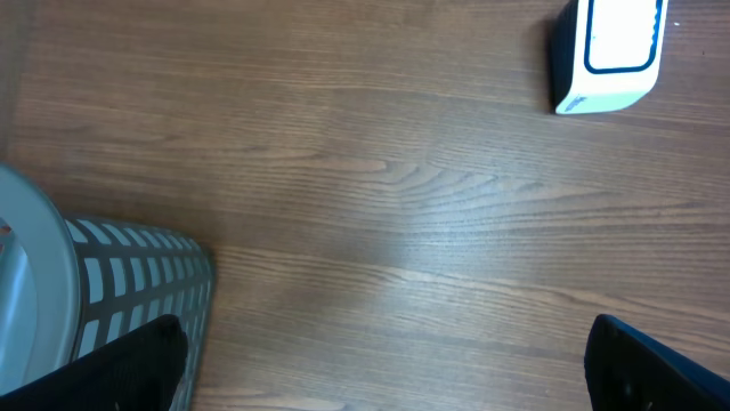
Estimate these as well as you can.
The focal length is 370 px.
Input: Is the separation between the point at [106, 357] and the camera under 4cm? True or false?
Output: False.
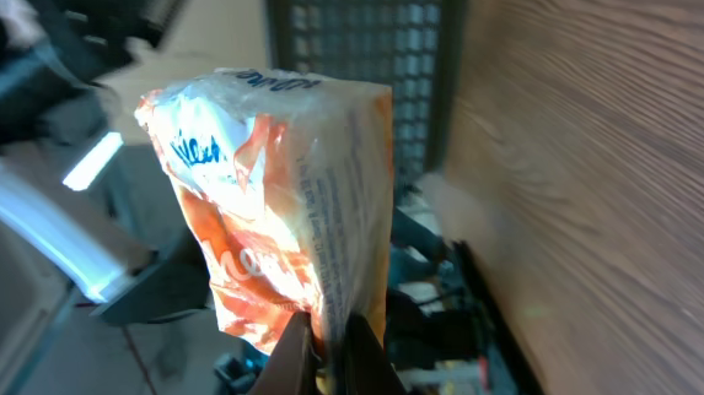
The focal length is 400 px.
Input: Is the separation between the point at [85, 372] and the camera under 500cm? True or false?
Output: True.
